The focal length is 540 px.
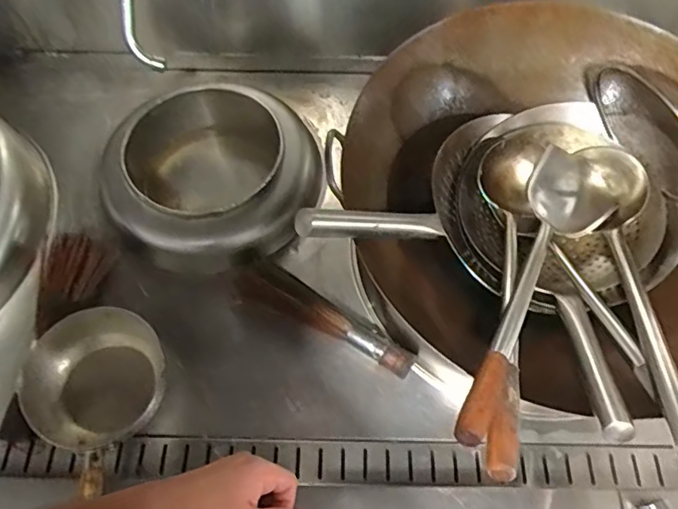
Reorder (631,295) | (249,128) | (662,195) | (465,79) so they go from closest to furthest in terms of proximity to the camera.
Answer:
(631,295)
(662,195)
(465,79)
(249,128)

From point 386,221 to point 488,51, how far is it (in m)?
0.381

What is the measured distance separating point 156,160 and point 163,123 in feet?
0.241

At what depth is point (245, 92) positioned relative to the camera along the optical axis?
975 millimetres

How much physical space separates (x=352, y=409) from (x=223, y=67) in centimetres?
73.0

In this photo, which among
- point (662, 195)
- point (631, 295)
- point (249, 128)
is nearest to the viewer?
point (631, 295)

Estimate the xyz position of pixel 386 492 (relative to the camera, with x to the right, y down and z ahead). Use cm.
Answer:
(5.9, 29.5, 67.3)

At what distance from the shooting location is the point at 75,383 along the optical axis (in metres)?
0.765

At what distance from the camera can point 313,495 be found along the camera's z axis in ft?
2.194

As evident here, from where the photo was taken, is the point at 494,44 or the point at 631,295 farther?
the point at 494,44

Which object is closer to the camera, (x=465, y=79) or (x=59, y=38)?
(x=465, y=79)

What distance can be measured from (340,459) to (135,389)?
30.5 cm

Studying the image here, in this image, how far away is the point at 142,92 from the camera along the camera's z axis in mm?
1091

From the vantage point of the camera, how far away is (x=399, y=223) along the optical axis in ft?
2.196

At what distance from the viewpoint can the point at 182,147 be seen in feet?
3.373

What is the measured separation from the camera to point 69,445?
71.0 cm

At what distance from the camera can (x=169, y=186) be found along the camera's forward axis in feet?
3.445

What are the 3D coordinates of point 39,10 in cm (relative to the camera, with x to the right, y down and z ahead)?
(-54.5, -44.5, 98.8)

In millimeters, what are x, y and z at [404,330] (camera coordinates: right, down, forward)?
(93, 109, 774)

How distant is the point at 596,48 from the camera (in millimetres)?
846

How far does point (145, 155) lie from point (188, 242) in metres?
0.259

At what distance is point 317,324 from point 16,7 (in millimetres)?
798
